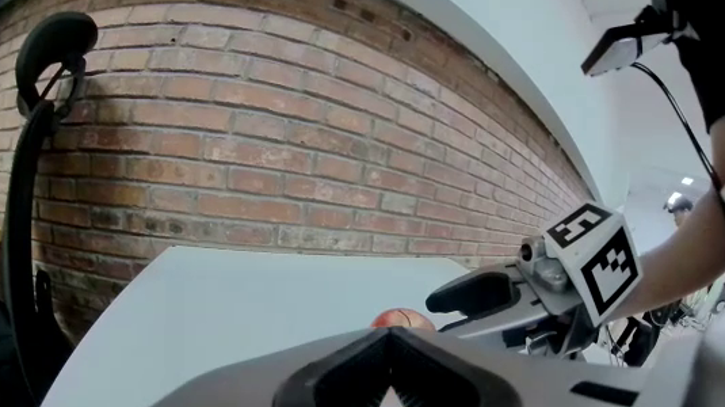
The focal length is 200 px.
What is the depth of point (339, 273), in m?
0.445
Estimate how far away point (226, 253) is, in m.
0.375
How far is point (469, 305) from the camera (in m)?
0.219
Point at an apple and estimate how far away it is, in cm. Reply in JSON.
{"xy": [400, 320], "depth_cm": 19.5}
